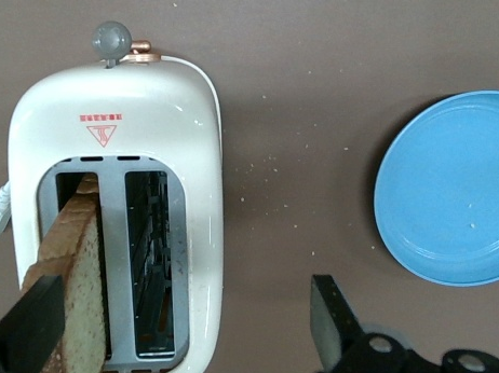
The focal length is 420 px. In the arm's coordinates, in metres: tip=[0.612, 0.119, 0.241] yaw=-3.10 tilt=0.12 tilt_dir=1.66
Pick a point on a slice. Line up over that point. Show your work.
Slice: pixel (77, 277)
Spot straight below the gripper: (197, 198)
Error right in the image ≈ -0.061 m
Error up in the image ≈ -0.025 m
Image right, in the arm's axes = (cos(yaw), sin(yaw)) = (cos(-3.10), sin(-3.10)) = (-0.999, -0.042)
Image up, in the arm's axes = (-sin(yaw), cos(yaw)) = (0.042, -0.999)
Move = error right × image right + error up × image up = -0.061 × (-0.999, -0.042) + (-0.025) × (0.042, -0.999) = (0.060, 0.028) m
New position = tip + move = (0.612, 0.119) + (0.060, 0.028) = (0.672, 0.147) m
Length of the move = √(0.060² + 0.028²) = 0.066 m
Lined up before the move (within 0.02 m)? 0.066 ≥ 0.02, so no
